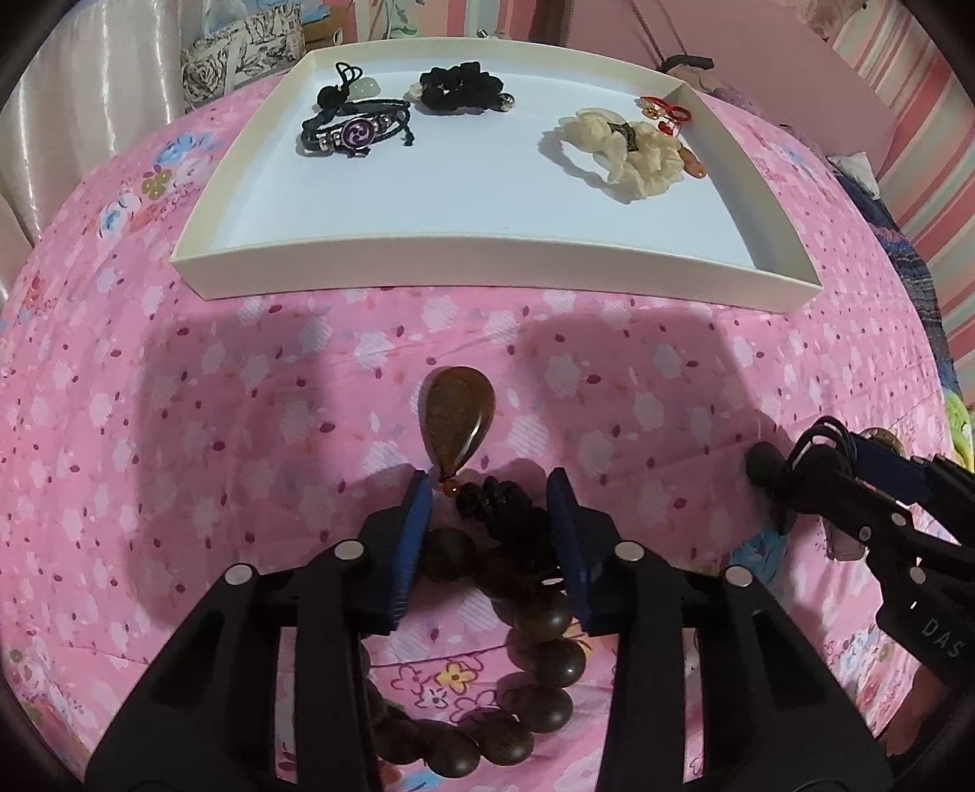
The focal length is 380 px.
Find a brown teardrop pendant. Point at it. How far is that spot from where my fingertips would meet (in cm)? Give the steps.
Where the fingertips would meet: at (486, 487), depth ≈ 13.1 cm
Brown teardrop pendant: at (458, 413), depth ≈ 12.9 cm
Forward = object depth − fingertip depth = 12.9 − 13.1 = -0.2 cm
Right of the fingertips ≈ -0.9 cm
Down from the fingertips ≈ -2.6 cm
Total distance = √(forward² + right² + down²) = √((-0.2)² + (-0.9)² + (-2.6)²) = 2.8 cm
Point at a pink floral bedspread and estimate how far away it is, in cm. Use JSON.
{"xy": [177, 435], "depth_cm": 11.9}
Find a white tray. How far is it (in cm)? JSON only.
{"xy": [489, 199], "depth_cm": 17.3}
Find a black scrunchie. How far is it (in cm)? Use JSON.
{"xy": [462, 86], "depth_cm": 20.8}
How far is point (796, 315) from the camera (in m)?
0.174
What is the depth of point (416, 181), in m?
0.173
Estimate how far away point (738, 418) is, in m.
0.146
